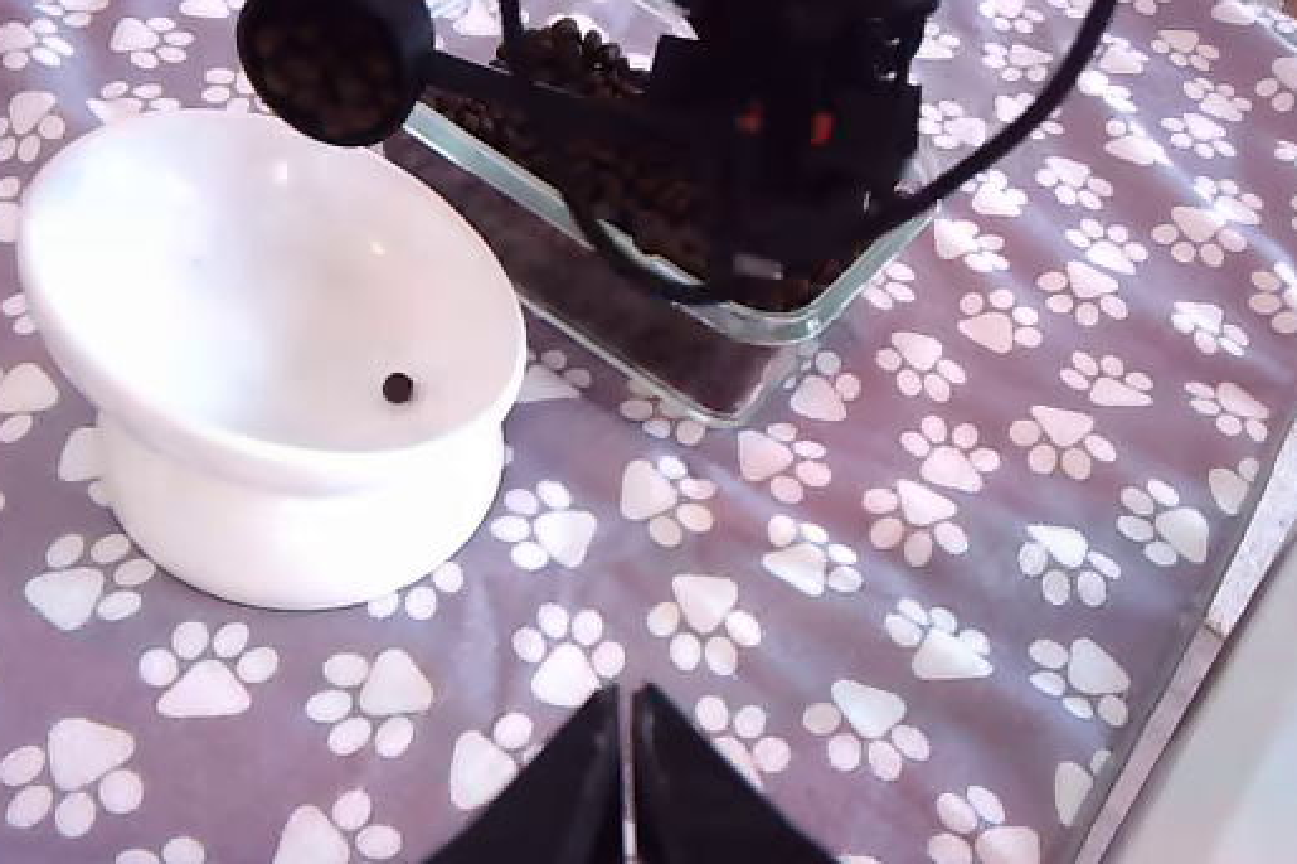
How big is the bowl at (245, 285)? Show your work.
True size ≈ 14.6 cm
Edges: (195, 111), (388, 592)
Apparent size = √((388 - 195)² + (592 - 111)²) = 518 px
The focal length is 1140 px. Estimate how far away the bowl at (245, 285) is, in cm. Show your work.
Depth = focal length × true size / apparent size = 1140 × 14.6 / 518 = 32.1 cm
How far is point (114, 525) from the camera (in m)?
0.331
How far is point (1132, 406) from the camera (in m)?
0.414
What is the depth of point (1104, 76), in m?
0.541
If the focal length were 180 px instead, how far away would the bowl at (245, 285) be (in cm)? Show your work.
Depth = focal length × true size / apparent size = 180 × 14.6 / 518 = 5.1 cm
